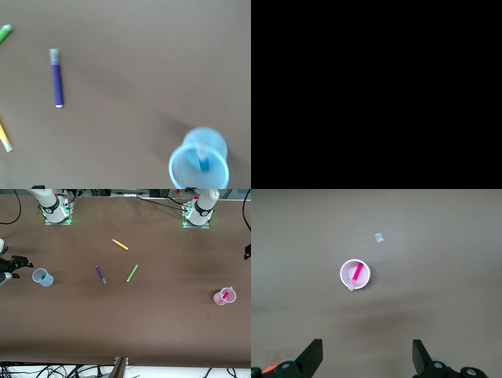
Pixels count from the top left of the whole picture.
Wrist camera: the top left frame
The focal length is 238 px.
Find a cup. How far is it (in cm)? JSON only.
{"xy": [211, 186], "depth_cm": 38.0}
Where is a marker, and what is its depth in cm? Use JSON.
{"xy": [203, 161], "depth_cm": 43.9}
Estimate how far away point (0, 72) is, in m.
0.613
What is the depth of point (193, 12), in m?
0.406
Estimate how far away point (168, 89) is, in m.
0.450
